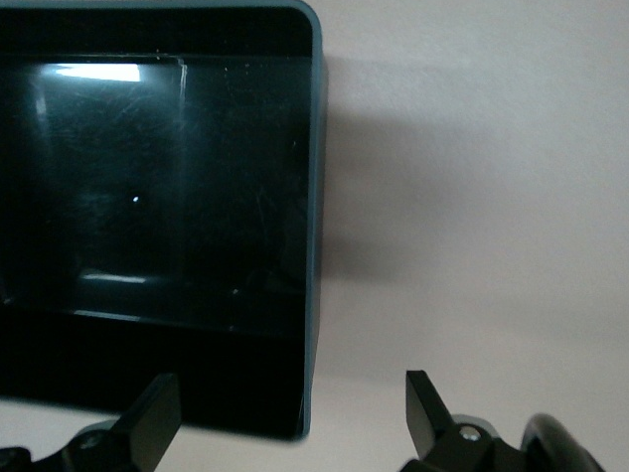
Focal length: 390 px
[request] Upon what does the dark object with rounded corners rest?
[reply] The dark object rests on a plain, pale surface.
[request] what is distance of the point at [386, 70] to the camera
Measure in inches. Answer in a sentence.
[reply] The point at [386, 70] lies at roughly 10.4 inches from the camera.
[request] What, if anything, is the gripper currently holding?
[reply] The gripper does not appear to be holding anything.
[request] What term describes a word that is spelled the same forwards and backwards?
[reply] A palindrome
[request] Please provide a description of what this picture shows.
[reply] The picture shows part of a glossy, dark rectangular object with rounded corners and a greyish rim on a pale surface, with two black gripper fingers visible at the bottom edge.
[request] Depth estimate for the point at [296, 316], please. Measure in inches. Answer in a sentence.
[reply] The estimated depth of the point at [296, 316] from the camera is 13.0 inches.
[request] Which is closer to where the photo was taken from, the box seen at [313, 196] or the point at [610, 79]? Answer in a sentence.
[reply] For the box seen at [313, 196] versus the point at [610, 79], closer to the camera is the box seen at [313, 196].
